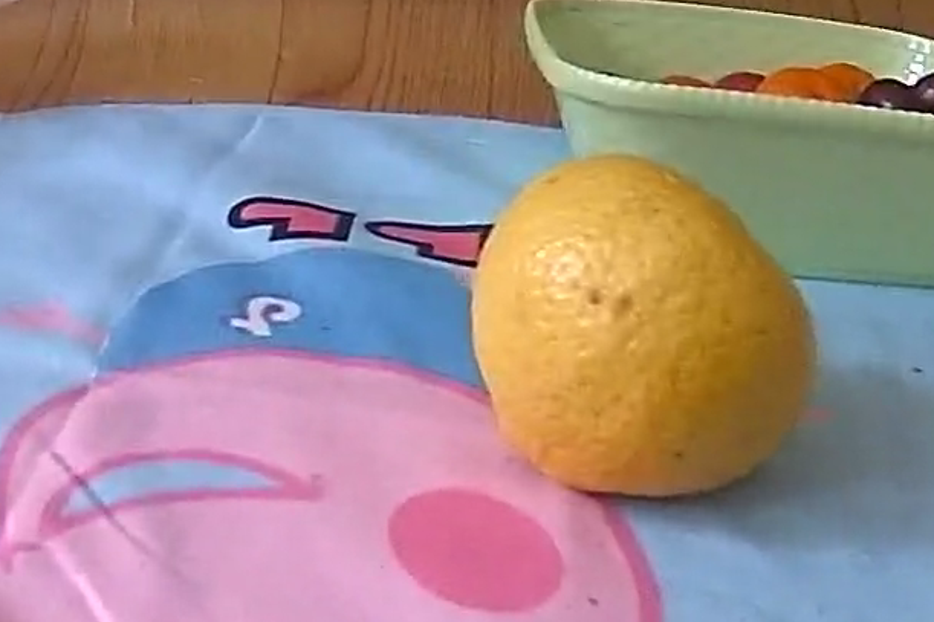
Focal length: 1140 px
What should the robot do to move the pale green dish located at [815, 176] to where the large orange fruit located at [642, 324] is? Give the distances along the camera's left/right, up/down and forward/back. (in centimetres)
left by 6.6 cm; down by 5.1 cm; back by 9.5 cm
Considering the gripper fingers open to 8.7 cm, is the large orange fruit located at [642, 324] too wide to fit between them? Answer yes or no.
no
